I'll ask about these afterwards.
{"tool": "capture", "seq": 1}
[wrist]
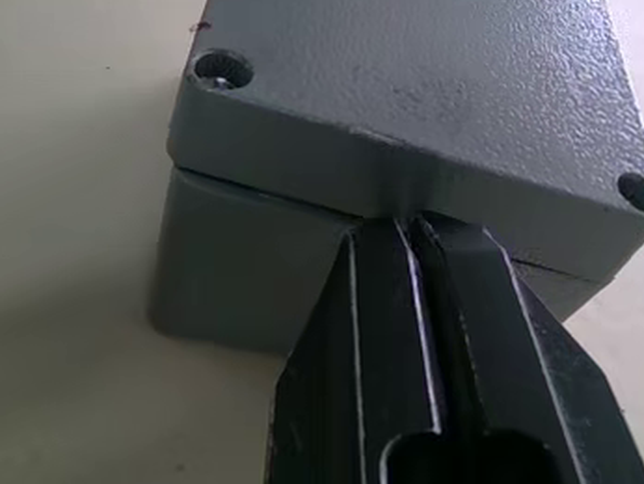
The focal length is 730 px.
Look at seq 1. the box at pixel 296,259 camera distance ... 110 mm.
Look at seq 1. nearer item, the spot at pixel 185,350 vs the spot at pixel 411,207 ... The spot at pixel 411,207.
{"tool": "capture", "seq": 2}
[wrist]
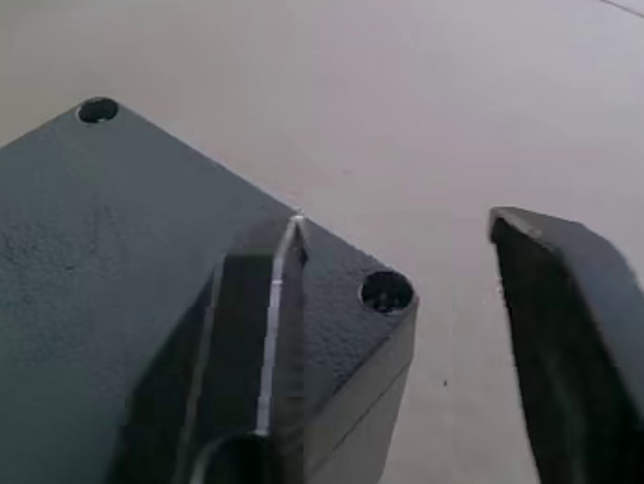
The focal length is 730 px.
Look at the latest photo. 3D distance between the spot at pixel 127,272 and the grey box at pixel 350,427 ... 42 mm.
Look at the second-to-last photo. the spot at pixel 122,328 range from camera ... 129 mm.
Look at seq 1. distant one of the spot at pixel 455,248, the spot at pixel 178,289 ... The spot at pixel 178,289.
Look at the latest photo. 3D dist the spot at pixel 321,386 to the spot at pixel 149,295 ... 32 mm.
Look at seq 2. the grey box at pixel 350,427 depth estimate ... 112 mm.
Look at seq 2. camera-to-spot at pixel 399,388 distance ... 126 mm.
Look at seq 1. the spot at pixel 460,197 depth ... 99 mm.
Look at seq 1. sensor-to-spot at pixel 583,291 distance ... 114 mm.
